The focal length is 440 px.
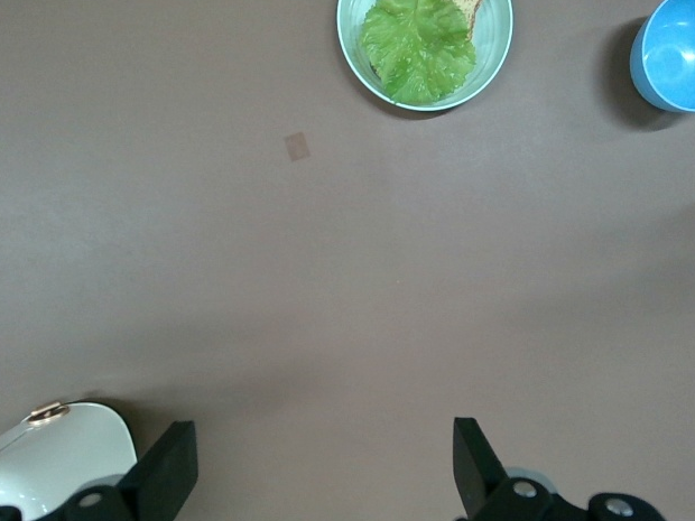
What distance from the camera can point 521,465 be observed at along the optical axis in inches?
22.06

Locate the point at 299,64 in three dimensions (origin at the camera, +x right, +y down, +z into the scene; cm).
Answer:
(-5.5, -22.9, 50.8)

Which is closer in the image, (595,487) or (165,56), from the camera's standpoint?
(165,56)

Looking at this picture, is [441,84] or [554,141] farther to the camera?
[554,141]

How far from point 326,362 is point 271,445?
0.129m

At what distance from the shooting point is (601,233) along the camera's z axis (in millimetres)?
536

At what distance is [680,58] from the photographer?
20.08 inches

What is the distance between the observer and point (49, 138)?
20.00 inches

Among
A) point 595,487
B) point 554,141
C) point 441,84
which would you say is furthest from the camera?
point 595,487

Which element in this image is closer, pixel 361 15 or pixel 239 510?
pixel 361 15

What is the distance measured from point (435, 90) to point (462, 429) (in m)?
0.431

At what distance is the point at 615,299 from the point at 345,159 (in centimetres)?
38.5

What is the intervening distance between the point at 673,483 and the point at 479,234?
0.431m

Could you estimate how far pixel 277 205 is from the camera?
520 millimetres

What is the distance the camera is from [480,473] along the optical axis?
0.372 ft

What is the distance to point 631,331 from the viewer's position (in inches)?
21.58

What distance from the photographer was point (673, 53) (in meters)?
0.509

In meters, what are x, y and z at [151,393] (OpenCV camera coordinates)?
(-0.242, 0.165, 0.538)

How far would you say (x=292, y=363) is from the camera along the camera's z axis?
1.769 ft

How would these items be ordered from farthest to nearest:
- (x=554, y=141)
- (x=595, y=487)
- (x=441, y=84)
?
(x=595, y=487)
(x=554, y=141)
(x=441, y=84)

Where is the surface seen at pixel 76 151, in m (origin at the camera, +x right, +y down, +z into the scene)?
(-0.316, -0.127, 0.510)

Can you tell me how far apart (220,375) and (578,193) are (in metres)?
0.498

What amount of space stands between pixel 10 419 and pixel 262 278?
14.10 inches
